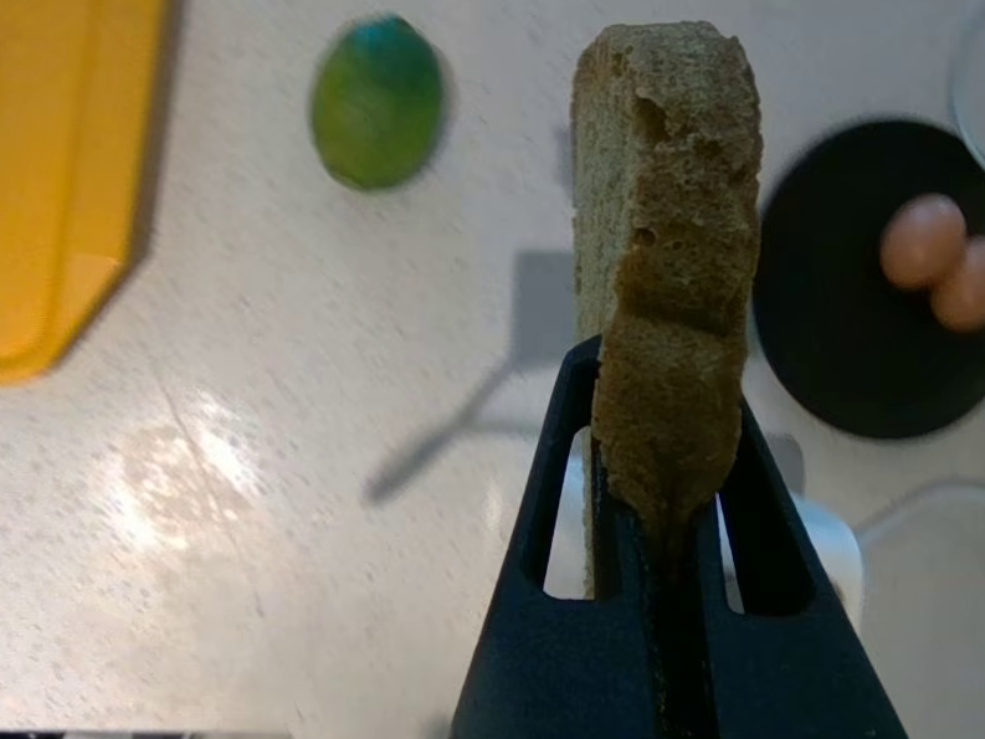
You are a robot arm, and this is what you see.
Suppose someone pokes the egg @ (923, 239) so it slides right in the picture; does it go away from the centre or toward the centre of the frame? Away from the centre
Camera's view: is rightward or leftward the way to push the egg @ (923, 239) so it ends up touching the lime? Leftward
